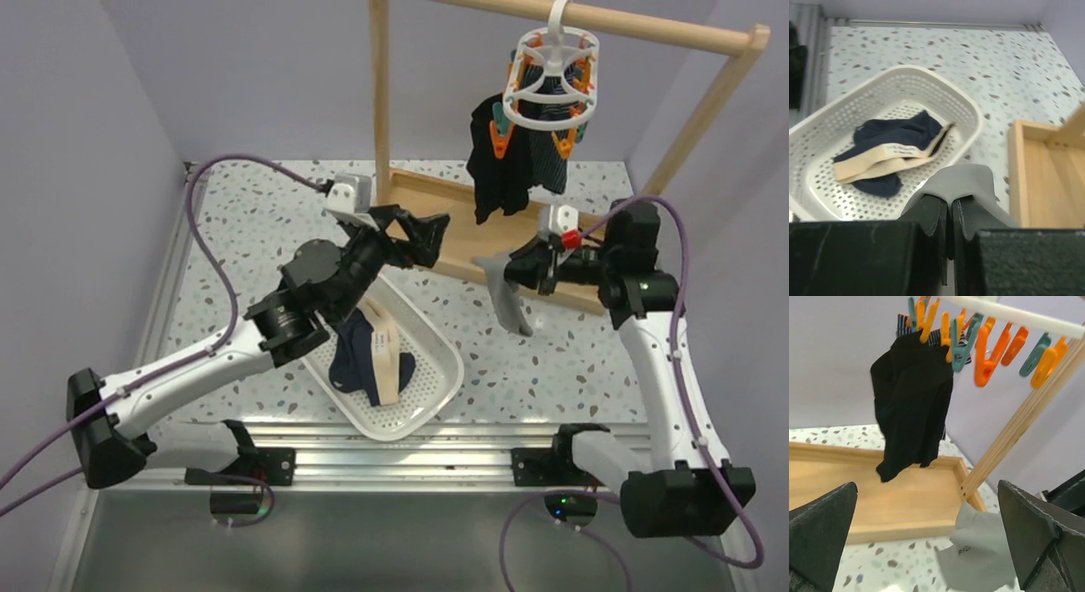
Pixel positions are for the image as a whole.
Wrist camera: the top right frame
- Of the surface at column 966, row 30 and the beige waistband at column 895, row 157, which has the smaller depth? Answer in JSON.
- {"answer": "beige waistband at column 895, row 157"}
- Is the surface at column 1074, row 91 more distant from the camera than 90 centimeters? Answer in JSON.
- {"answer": false}
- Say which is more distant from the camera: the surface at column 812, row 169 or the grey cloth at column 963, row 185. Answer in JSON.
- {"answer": "surface at column 812, row 169"}
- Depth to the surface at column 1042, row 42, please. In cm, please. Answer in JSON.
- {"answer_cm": 79.0}
